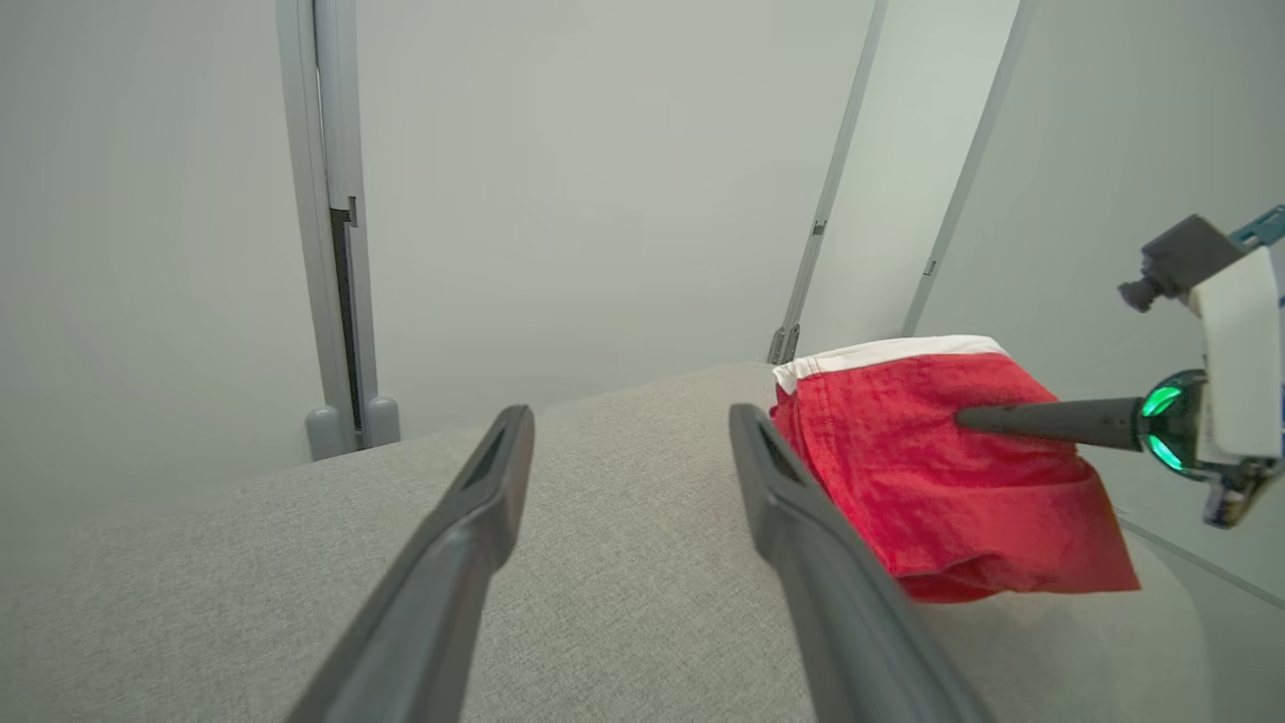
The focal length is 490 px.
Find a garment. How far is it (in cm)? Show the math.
Location: (955, 492)
Edge pixels: (943, 336), (962, 602)
Size in pixels = sqrt((962 - 943)**2 + (602 - 336)**2) = 267 px
Physical size ~ 15.3 cm
Depth = focal length * physical size / size in pixels = 490 * 15.3 / 267 = 28.1 cm
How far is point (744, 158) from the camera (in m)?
0.944
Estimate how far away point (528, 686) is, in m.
0.215
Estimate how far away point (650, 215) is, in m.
0.850
